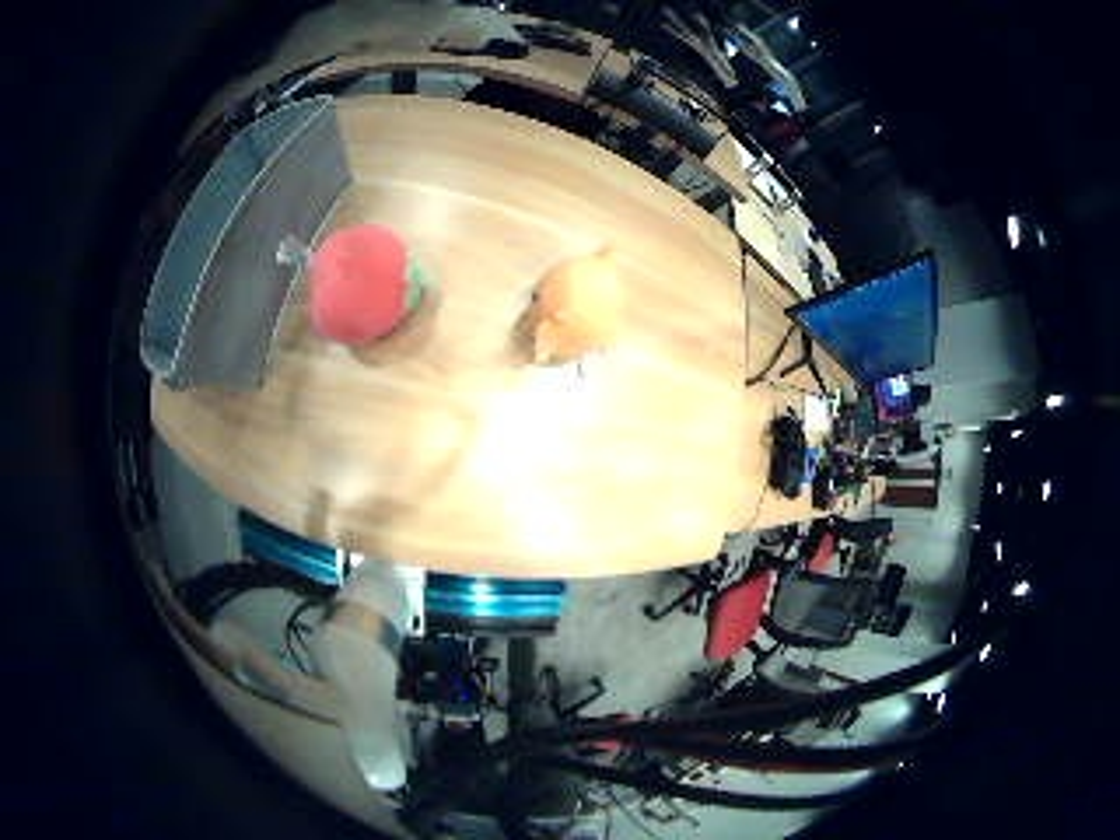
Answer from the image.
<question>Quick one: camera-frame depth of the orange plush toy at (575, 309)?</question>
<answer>23.4 centimetres</answer>
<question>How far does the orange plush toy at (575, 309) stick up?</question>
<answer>11.9 centimetres</answer>
